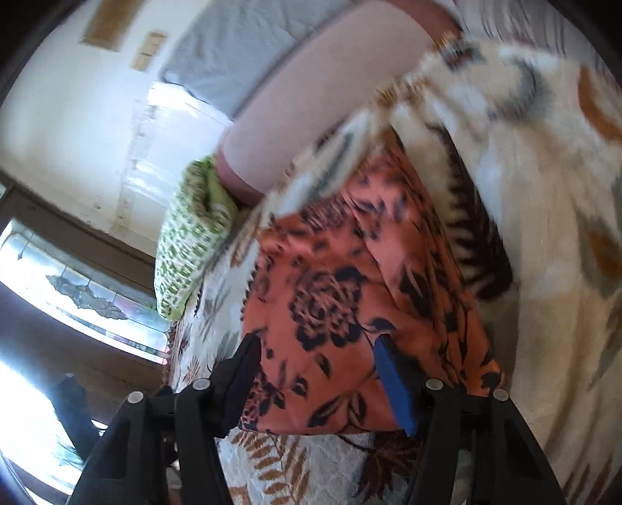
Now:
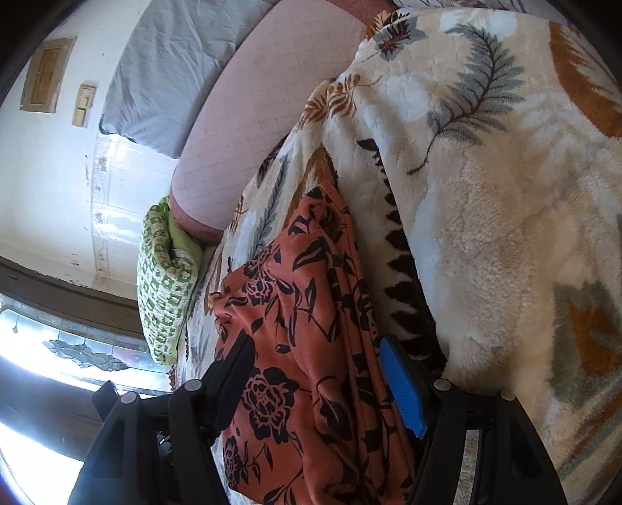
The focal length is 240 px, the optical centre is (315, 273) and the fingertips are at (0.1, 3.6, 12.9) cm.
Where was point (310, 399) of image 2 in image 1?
[385, 289]
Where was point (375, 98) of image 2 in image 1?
[443, 97]
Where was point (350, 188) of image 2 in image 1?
[416, 156]
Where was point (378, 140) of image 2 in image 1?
[447, 122]
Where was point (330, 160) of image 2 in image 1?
[398, 136]
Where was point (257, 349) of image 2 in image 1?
[323, 261]
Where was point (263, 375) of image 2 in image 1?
[331, 273]
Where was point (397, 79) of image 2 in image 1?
[461, 87]
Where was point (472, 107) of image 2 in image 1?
[518, 116]
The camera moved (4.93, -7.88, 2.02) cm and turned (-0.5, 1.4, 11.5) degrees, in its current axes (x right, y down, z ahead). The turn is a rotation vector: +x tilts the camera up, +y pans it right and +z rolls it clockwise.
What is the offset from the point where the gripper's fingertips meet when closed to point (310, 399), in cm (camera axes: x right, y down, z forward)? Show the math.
Match in image 1: (385, 289)
Lens distortion: too large to triangulate
Estimated depth ≈ 13.7 cm
Right of the camera ≈ -0.3 cm
Down from the camera ≈ 8.0 cm
From the fingertips = (right, down, depth) - fingertips = (-0.3, 8.0, 13.7) - (0.1, 3.6, 12.9) = (-0.4, 4.4, 0.8) cm
Would closing now pinch that exact spot? no
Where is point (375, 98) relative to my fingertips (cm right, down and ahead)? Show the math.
Match in image 1: (443, 97)
Lens distortion: too large to triangulate
Estimated depth ≈ 19.4 cm
Right of the camera ≈ 6.3 cm
Down from the camera ≈ -18.2 cm
From the fingertips = (right, down, depth) - fingertips = (6.3, -18.2, 19.4) - (0.1, 3.6, 12.9) = (6.2, -21.8, 6.5) cm
Would closing now pinch that exact spot? no
